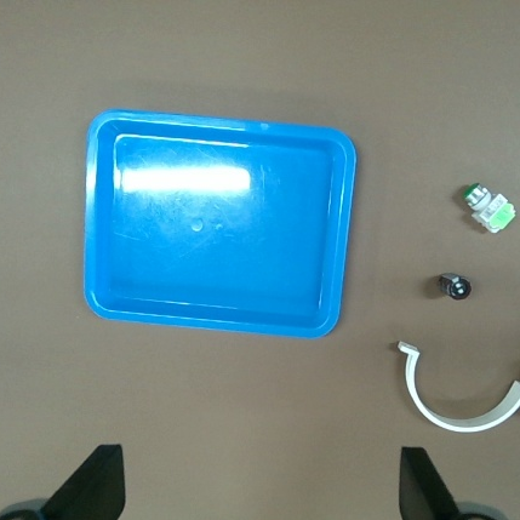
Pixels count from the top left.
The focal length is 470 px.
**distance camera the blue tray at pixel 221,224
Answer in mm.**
Maybe 618 mm.

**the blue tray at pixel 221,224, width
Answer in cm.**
I'd say 33.4 cm.

